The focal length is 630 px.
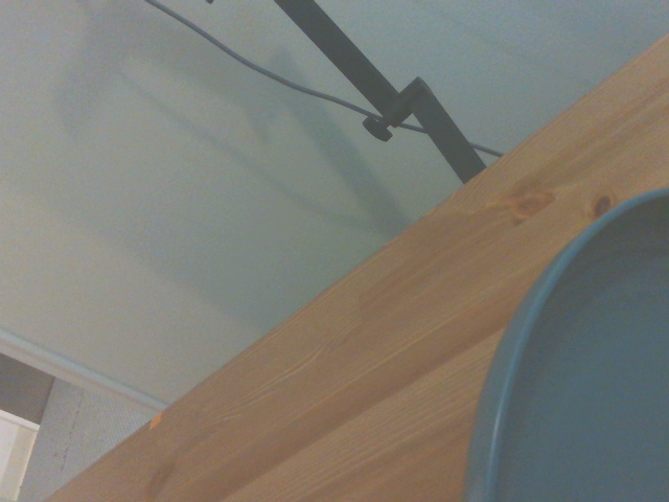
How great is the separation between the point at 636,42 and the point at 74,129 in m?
0.714

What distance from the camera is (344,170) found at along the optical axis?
0.885m

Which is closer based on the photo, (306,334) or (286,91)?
(306,334)

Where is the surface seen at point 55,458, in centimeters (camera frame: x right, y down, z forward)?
(-120.4, 87.7, 279.1)

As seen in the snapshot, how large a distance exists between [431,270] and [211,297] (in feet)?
1.907

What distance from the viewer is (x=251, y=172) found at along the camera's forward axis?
88.0cm

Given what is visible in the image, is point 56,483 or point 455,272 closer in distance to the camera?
point 455,272

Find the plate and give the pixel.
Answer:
(590, 367)

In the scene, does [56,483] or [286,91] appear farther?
[56,483]

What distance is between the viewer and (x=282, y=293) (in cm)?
104.1

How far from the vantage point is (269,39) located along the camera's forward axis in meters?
0.753

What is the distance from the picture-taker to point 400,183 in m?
0.902

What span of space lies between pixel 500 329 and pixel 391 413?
10.6cm

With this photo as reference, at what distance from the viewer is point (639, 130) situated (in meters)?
0.451

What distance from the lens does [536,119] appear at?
84.9cm

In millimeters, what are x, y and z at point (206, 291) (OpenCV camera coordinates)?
(-204, 54, 1031)

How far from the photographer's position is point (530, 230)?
18.74 inches

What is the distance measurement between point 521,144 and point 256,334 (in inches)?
26.81
